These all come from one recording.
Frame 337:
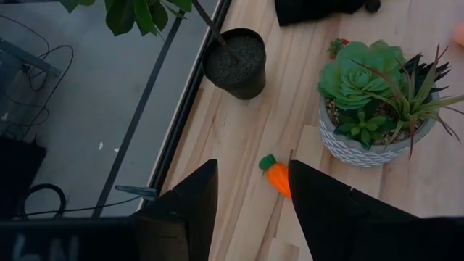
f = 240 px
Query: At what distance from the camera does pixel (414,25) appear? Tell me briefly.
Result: Close to 0.42 m.
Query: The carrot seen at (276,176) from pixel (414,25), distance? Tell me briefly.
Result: Just about 0.37 m.
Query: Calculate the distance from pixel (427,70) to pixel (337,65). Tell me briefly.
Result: About 0.09 m, straight-line.
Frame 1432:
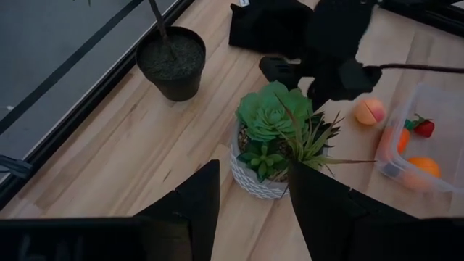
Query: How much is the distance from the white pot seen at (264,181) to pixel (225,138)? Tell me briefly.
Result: Estimated: 0.17 m.
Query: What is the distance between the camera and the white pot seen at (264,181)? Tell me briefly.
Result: Around 0.29 m.
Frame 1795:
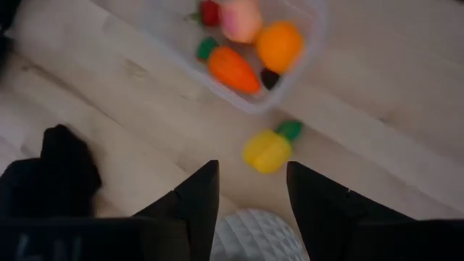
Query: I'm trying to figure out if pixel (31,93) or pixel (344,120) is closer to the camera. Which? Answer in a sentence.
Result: It looks like pixel (344,120) is nearer.
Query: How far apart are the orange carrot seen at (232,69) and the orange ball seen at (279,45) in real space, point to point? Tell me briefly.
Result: Best guess: 0.06 m.
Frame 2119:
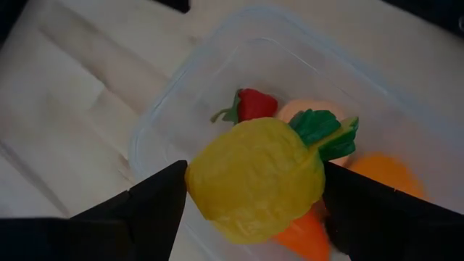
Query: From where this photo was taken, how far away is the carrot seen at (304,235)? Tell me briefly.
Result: Looks like 0.15 m.
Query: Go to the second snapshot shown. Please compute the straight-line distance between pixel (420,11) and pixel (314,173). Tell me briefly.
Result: About 0.76 m apart.
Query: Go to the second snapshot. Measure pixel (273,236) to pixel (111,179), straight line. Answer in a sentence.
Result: That's roughly 0.29 m.
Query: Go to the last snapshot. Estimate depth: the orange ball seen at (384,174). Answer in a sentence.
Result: Its depth is about 0.13 m.
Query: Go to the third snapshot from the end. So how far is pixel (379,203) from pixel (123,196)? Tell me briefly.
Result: Around 0.41 m.
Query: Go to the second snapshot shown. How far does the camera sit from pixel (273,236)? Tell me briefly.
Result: Somewhere near 0.38 m.
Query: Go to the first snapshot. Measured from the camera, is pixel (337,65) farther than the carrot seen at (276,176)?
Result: No.
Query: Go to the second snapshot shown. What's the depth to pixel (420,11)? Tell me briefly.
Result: Looks like 0.60 m.
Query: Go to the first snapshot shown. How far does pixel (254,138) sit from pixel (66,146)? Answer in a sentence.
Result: It's about 1.99 m.
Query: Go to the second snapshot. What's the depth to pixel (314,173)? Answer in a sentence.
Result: It's roughly 0.09 m from the lens.
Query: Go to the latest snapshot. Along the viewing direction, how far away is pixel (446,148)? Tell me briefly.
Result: Maybe 0.16 m.
